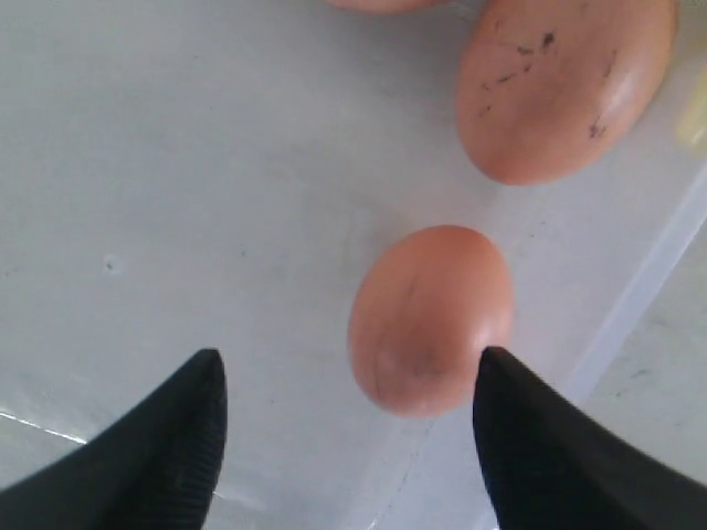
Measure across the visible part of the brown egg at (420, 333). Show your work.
Physical size ≈ 5.3 cm
Opposite edges: (376, 403), (483, 236)
Size in pixels = √((483 − 376)² + (403 − 236)²) = 198 px
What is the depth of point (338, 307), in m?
0.184
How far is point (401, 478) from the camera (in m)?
0.204
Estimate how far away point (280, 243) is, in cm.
18.0
